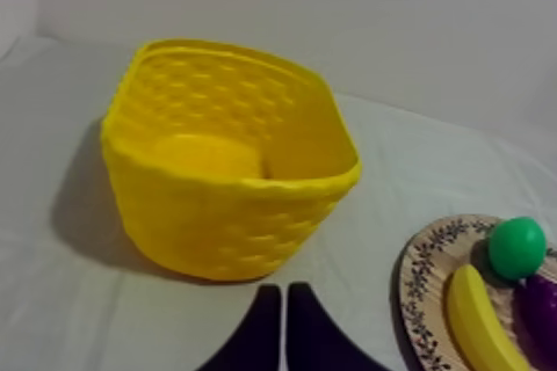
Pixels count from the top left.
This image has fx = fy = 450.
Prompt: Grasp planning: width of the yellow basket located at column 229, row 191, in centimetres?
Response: Approximately 17.3 centimetres.

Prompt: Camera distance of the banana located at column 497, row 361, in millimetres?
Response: 316 millimetres from the camera.

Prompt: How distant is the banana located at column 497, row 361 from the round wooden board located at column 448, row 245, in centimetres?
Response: Looks like 16.2 centimetres.

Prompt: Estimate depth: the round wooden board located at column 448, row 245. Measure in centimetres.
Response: Around 45.5 centimetres.

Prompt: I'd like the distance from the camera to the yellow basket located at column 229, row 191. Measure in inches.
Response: Roughly 10.9 inches from the viewpoint.

